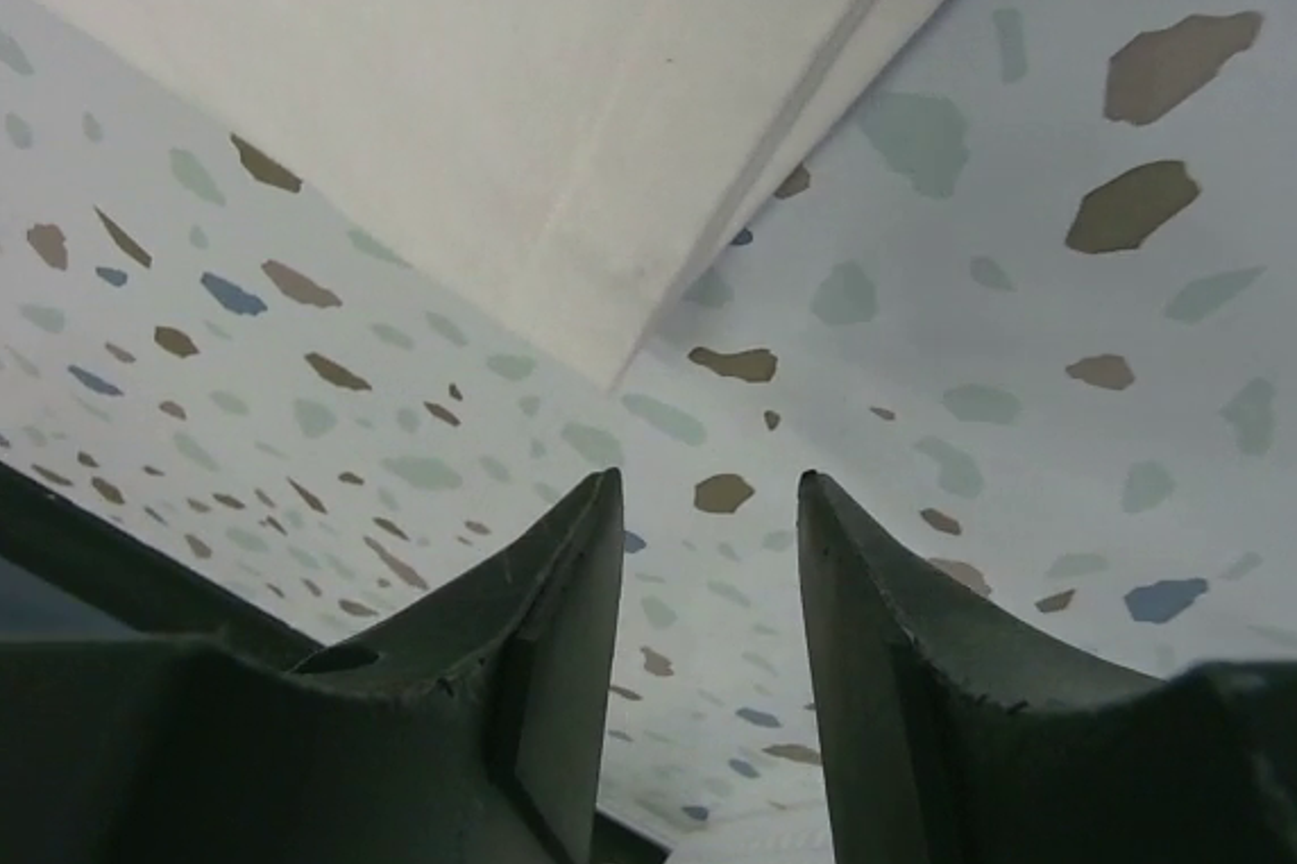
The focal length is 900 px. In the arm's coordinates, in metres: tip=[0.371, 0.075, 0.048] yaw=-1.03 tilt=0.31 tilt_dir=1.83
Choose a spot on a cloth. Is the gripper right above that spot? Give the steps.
Cloth: pixel (545, 48)
Spot straight below the gripper: (771, 330)
Error right in the picture ≈ -0.041 m
Error up in the picture ≈ 0.052 m
Picture right, in the arm's axes = (cos(yaw), sin(yaw)) = (cos(-1.03), sin(-1.03)) = (0.515, -0.857)
Picture up, in the arm's axes = (-sin(yaw), cos(yaw)) = (0.857, 0.515)
Move = error right × picture right + error up × picture up = -0.041 × (0.515, -0.857) + 0.052 × (0.857, 0.515) = (0.023, 0.062) m
New position = tip + move = (0.371, 0.075) + (0.023, 0.062) = (0.394, 0.137) m
Distance to move = √(0.023² + 0.062²) = 0.066 m
Lined up (within 0.02 m)? 0.066 ≥ 0.02, so no
